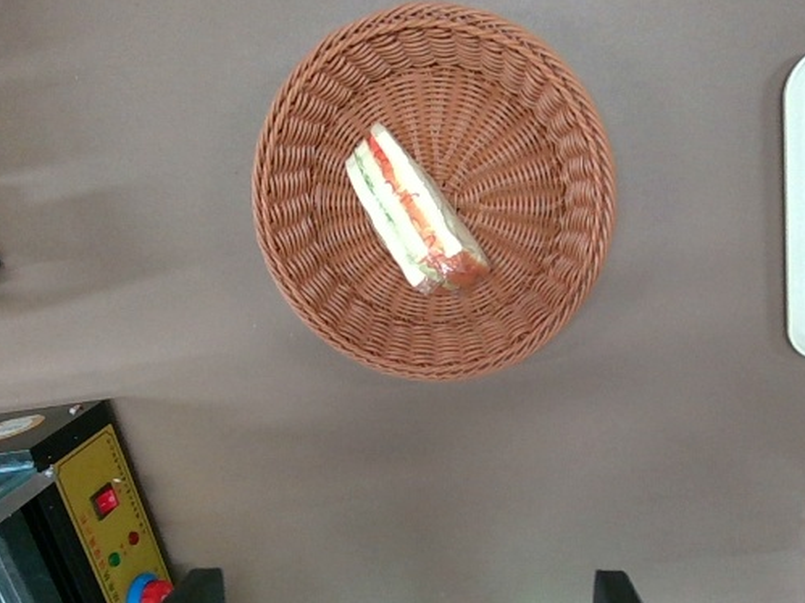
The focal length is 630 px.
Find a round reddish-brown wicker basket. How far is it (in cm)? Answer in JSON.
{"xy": [476, 97], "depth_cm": 51.0}
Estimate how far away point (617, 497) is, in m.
0.647
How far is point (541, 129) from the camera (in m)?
0.517
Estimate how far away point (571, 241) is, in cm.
52.8
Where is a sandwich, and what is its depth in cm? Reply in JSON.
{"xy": [436, 253], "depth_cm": 44.6}
